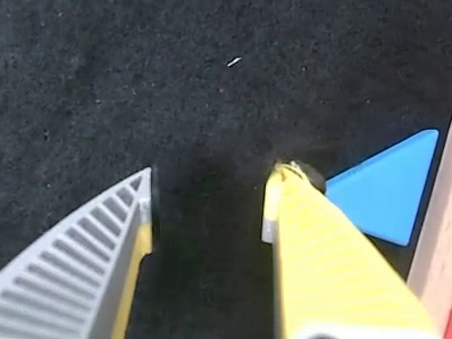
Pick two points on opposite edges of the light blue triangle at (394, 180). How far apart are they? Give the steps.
Physical size ~ 2.1 cm
Opposite edges: (348, 168), (424, 189)
Size in pixels = sqrt((424 - 348)**2 + (189 - 168)**2) = 79 px
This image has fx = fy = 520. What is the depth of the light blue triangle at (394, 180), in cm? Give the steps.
Distance = focal length * physical size / size in pixels = 520 * 2.1 / 79 = 13.8 cm
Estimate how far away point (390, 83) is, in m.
0.150
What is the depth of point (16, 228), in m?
0.138
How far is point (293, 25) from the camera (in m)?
0.149
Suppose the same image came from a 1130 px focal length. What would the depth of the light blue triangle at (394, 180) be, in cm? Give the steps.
Distance = focal length * physical size / size in pixels = 1130 * 2.1 / 79 = 30.0 cm
